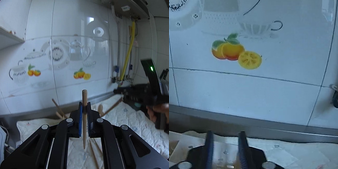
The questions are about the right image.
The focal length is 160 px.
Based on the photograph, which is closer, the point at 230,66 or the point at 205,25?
the point at 205,25

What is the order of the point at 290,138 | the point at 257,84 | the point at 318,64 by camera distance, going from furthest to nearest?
the point at 290,138 → the point at 257,84 → the point at 318,64

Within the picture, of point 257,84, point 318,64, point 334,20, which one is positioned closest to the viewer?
point 334,20

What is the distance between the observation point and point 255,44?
299 millimetres

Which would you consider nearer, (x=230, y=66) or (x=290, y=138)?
(x=230, y=66)

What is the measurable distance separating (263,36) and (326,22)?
0.415 feet

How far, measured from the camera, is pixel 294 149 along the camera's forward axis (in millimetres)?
362

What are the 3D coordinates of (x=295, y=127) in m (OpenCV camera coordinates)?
(0.104, 0.101, 0.371)

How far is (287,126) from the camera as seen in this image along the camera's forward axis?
0.372m

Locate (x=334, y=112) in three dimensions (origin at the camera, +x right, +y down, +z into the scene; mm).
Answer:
(199, 62, 349)

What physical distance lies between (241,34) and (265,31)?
4.5 cm

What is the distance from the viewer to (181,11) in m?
0.275

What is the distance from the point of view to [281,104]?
35.7cm

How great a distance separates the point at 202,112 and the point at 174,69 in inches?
5.05

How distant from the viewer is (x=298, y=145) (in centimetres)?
35.6

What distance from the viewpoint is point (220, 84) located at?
34.8cm

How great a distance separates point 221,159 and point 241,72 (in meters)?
0.178

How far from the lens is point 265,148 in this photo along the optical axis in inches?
14.56

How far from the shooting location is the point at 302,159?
1.231 ft

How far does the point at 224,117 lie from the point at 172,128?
6.27 inches

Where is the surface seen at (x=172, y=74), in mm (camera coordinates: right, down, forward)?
(-190, -27, 347)

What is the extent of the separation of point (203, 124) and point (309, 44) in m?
0.305

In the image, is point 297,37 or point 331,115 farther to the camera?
point 331,115
